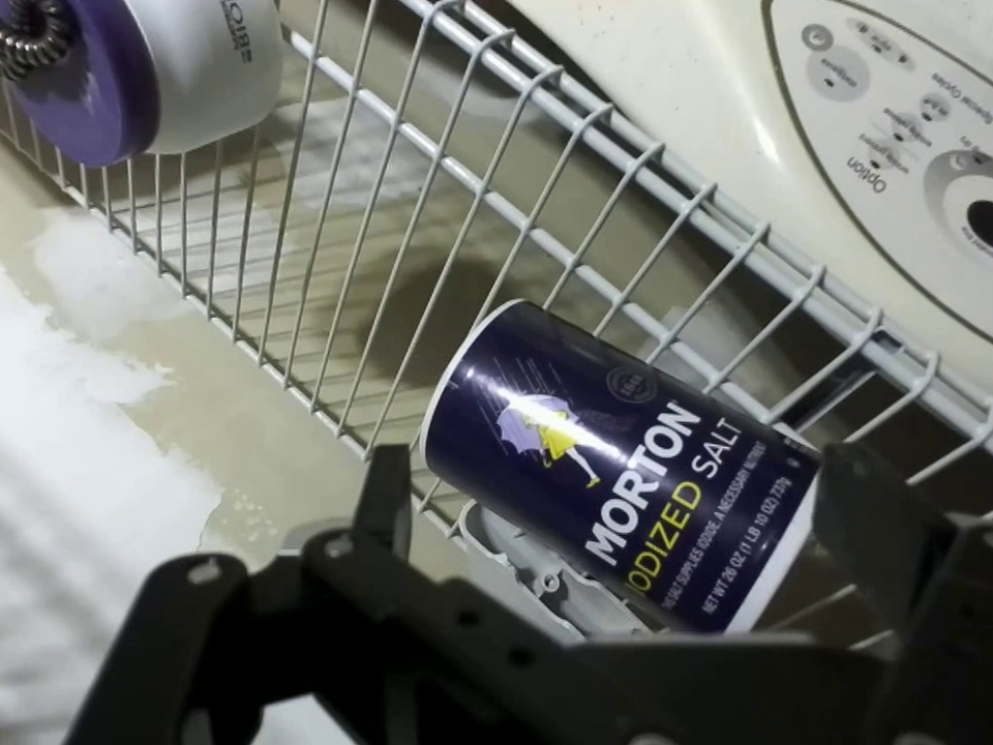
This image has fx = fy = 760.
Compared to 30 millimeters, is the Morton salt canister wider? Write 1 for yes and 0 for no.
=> 1
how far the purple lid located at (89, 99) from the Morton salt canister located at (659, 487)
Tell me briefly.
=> approx 273 millimeters
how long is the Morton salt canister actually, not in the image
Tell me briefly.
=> Estimated 134 millimeters.
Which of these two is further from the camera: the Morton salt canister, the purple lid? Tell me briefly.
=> Looks like the purple lid.
